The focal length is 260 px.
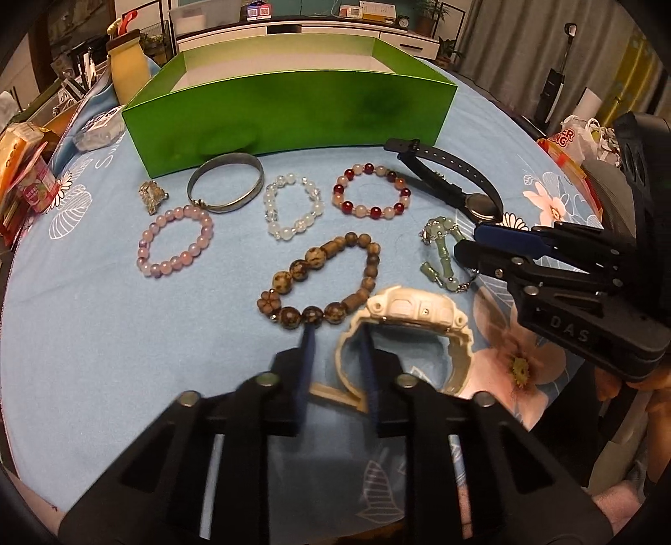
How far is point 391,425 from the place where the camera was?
0.065 meters

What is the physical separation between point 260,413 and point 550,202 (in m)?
0.348

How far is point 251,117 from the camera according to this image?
162 millimetres

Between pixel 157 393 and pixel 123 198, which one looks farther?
pixel 123 198

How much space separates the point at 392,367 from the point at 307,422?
54 mm

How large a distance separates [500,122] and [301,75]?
1.219 ft

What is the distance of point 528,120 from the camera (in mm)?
1377

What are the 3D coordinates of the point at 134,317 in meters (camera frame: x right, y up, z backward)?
(-0.122, -0.032, -0.119)

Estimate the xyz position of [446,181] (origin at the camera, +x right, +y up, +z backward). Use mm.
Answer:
(90, 68, -187)

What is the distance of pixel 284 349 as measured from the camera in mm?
124

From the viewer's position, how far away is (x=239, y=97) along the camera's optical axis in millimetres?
144

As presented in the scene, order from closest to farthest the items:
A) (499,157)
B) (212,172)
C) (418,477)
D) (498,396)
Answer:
(418,477) → (498,396) → (212,172) → (499,157)

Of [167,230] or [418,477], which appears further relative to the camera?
[167,230]

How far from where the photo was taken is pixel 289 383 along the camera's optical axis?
81 millimetres

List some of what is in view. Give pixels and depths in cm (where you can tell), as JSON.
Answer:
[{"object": "table", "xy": [84, 315]}, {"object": "small metal charm", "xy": [153, 195], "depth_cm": 15.4}, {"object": "green box", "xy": [293, 113], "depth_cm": 17.0}, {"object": "white watch", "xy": [409, 312], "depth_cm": 10.1}]

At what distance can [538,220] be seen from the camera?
202 mm

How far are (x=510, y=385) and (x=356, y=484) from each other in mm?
108

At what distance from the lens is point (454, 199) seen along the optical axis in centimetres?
18.6
